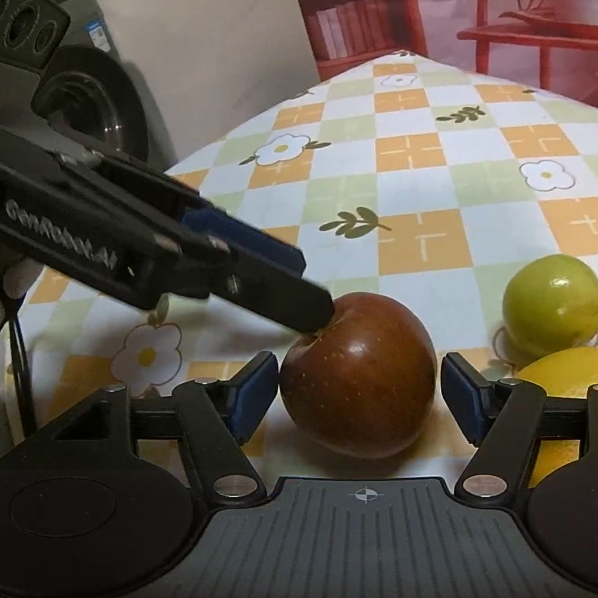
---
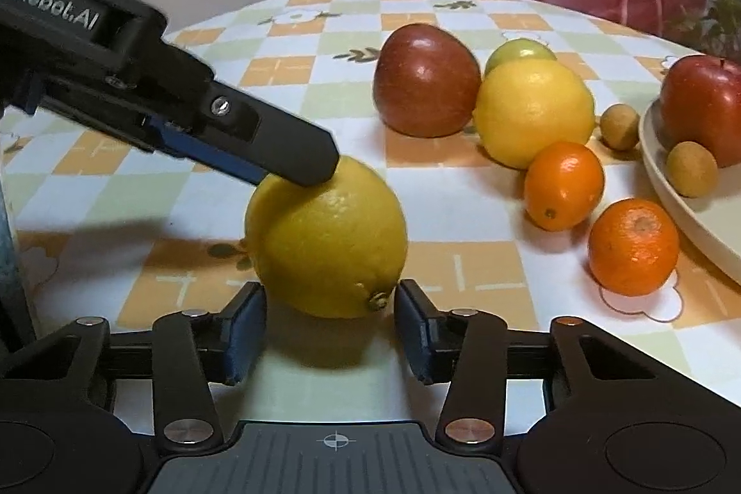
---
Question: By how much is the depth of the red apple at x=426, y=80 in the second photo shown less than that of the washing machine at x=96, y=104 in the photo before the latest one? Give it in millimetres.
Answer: 701 mm

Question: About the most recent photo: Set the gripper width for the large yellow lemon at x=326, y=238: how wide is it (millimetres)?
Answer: 48 mm

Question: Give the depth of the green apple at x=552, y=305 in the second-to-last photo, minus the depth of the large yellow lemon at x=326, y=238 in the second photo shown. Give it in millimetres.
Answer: 29 mm

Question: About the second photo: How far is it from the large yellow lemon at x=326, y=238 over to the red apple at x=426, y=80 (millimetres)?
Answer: 133 mm

